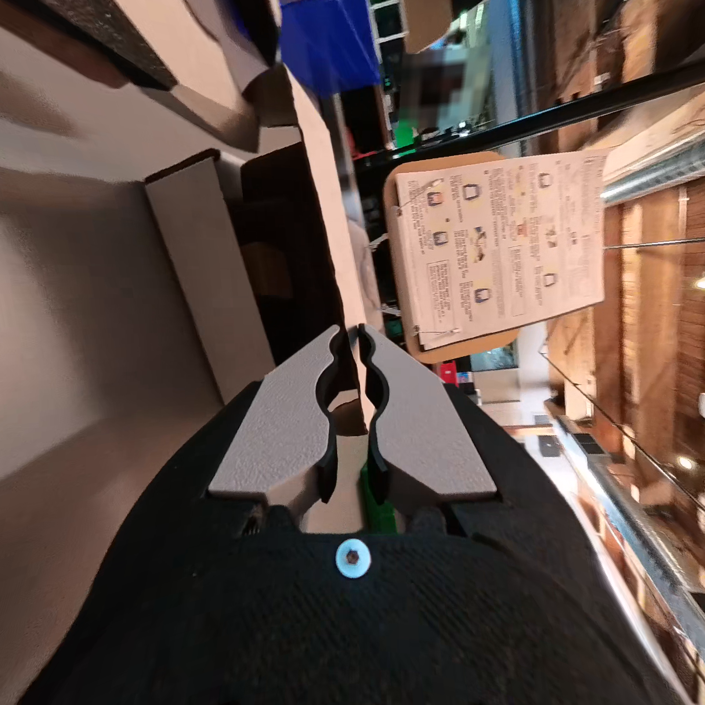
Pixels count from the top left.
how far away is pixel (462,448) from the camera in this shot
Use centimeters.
7.3 centimeters.
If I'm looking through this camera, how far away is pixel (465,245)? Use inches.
20.4 inches.
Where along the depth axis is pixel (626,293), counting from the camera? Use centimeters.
448.2 centimeters.
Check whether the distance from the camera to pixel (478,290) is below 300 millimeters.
No.
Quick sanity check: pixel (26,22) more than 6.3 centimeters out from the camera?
Yes.
